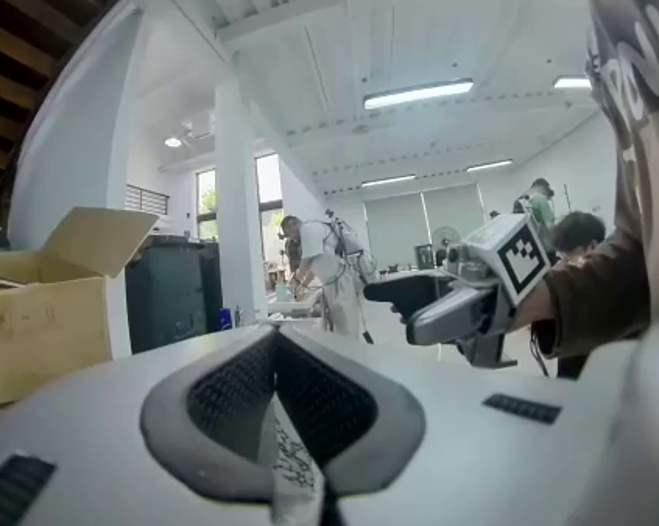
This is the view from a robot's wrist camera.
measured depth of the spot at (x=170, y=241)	103 cm
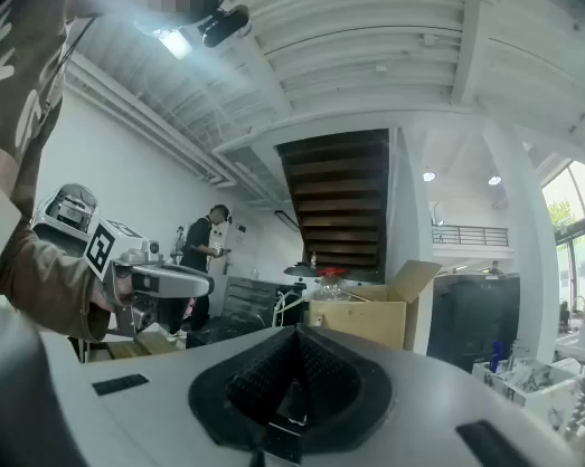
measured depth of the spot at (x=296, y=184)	234 cm
